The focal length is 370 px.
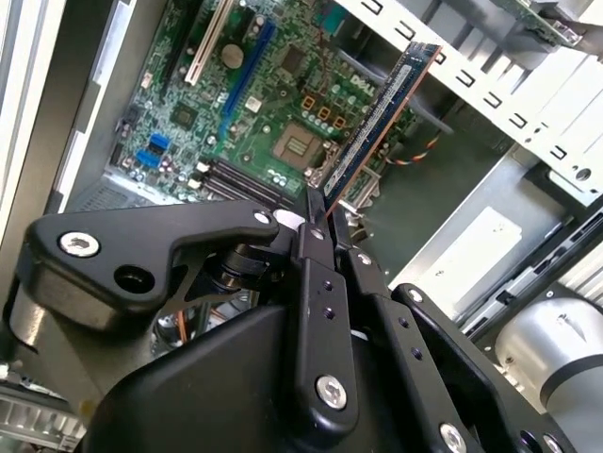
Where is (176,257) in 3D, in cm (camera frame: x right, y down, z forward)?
(-2.8, 0.7, 8.3)

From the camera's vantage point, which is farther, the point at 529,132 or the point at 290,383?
the point at 529,132

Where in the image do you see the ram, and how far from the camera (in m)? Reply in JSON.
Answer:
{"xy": [382, 113], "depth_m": 0.138}

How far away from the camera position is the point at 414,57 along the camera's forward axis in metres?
0.133

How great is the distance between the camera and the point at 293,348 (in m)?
0.071

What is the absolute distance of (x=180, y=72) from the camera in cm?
33.4

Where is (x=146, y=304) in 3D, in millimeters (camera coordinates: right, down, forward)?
(-27, 14, 65)

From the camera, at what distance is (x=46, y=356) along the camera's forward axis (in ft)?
0.224

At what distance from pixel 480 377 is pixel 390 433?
1.34 inches

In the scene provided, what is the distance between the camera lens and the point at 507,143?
247mm

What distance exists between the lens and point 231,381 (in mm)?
64

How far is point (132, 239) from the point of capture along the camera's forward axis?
0.246 ft

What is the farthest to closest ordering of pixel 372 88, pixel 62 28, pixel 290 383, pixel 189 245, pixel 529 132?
pixel 372 88 → pixel 529 132 → pixel 62 28 → pixel 189 245 → pixel 290 383

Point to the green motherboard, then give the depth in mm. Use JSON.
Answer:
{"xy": [284, 85], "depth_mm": 355}

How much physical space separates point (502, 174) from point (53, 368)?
0.267 metres

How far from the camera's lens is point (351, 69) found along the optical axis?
35.0cm

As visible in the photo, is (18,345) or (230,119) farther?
(230,119)

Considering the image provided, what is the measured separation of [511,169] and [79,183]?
1.162 ft

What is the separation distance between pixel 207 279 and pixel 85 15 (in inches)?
6.62
